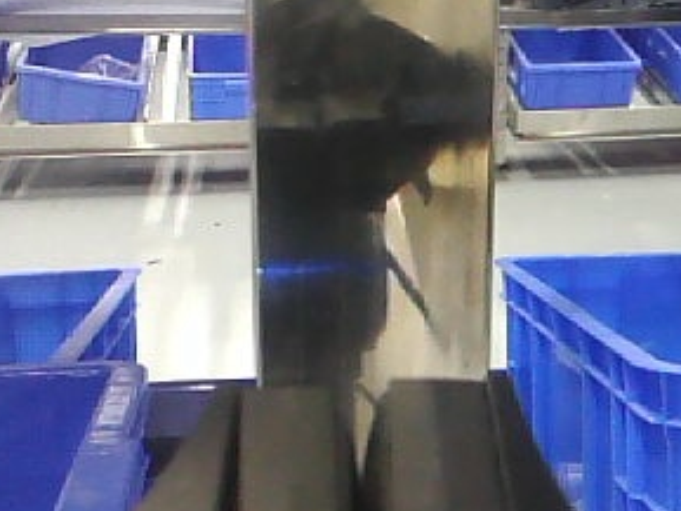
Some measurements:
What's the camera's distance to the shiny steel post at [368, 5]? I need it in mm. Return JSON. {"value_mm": 178}
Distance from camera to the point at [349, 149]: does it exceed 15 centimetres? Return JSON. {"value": true}
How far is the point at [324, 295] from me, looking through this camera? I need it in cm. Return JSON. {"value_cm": 19.4}
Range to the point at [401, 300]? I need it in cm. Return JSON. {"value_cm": 19.5}
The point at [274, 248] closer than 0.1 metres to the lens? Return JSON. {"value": false}
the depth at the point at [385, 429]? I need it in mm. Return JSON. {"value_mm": 107}
